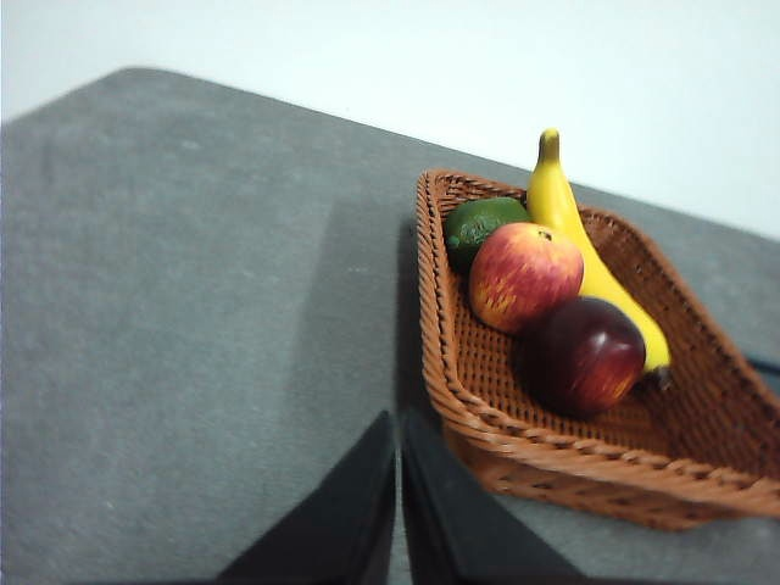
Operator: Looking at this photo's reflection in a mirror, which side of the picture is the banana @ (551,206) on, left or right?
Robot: Left
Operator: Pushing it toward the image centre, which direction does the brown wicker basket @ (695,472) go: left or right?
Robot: Left
